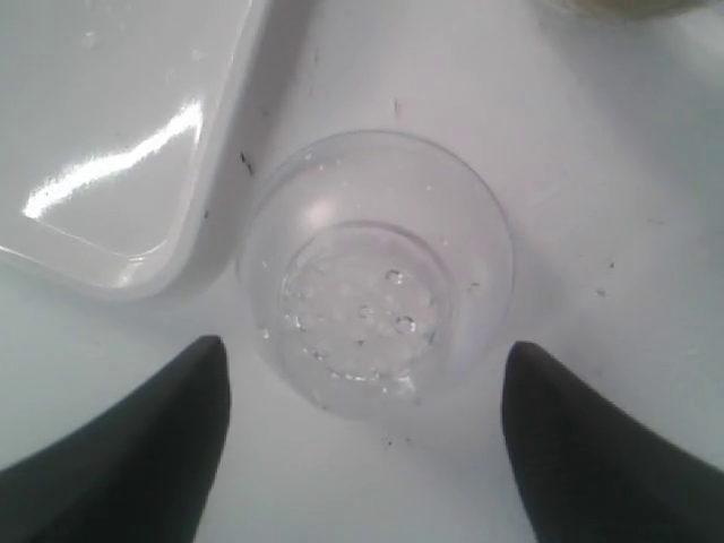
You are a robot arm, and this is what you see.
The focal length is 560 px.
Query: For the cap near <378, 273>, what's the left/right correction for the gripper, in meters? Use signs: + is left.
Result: -0.005
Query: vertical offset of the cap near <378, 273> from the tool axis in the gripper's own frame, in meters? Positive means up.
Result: 0.003
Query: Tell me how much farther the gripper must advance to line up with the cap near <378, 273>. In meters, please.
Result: 0.065
